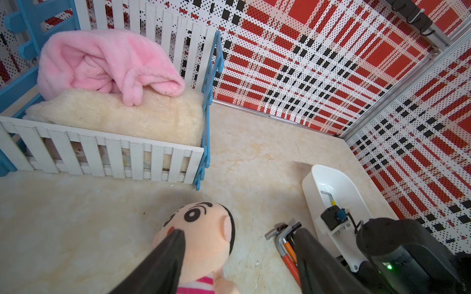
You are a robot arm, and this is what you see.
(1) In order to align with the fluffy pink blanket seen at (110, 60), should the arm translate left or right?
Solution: Left.
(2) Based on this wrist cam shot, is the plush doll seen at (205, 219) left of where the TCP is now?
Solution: Yes.
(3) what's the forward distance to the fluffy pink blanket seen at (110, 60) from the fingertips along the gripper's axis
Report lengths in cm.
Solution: 21.0 centimeters.
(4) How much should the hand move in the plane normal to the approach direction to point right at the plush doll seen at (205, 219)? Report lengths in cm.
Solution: Left by 4.3 centimeters, then down by 9.1 centimeters.
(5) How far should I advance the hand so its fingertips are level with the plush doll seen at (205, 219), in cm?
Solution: 8.9 centimeters.
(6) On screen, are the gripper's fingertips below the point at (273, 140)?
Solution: Yes.
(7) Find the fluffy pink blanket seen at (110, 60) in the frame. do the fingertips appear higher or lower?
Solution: Lower.
